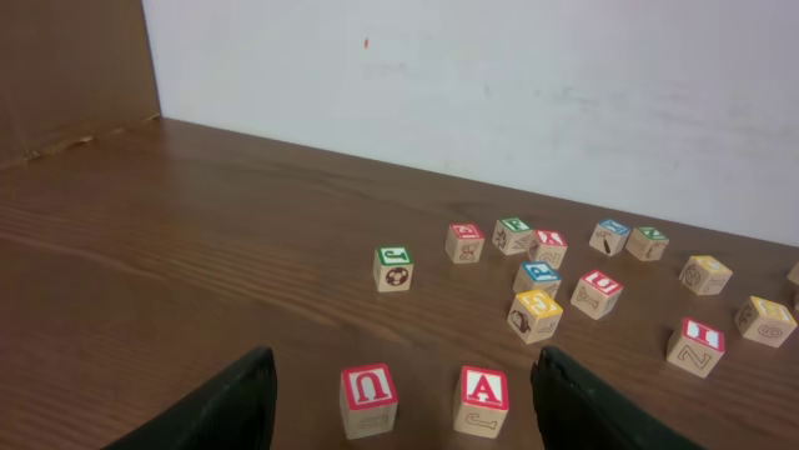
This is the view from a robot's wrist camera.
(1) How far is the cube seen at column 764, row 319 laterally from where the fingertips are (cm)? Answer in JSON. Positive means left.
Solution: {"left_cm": -33.3}
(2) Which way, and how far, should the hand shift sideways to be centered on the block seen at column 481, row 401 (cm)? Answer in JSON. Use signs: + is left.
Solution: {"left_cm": -5.0}
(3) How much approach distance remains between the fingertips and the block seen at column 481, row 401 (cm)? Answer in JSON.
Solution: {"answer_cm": 10.7}
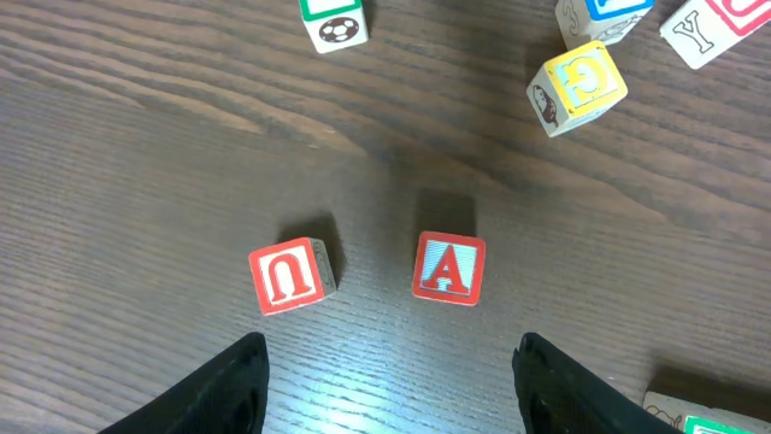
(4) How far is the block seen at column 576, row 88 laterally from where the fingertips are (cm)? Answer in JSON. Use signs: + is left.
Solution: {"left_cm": -8.7}
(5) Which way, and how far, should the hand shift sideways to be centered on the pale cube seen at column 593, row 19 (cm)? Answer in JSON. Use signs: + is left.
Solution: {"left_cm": -9.7}
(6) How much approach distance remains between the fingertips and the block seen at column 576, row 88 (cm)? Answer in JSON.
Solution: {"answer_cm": 11.7}
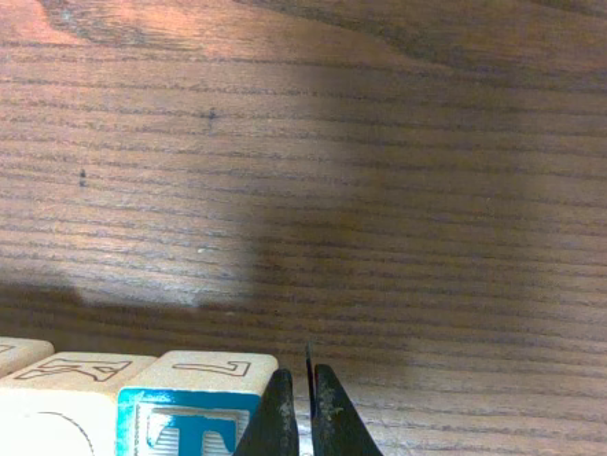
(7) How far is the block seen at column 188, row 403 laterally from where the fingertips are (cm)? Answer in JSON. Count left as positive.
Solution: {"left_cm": 2.0}
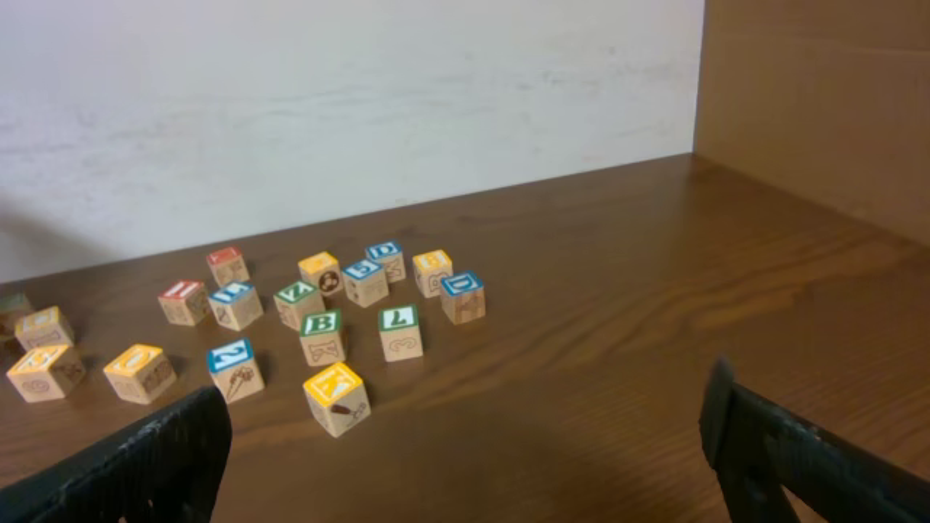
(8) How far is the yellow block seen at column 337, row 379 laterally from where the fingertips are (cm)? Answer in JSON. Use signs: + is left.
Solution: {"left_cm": 8.2}
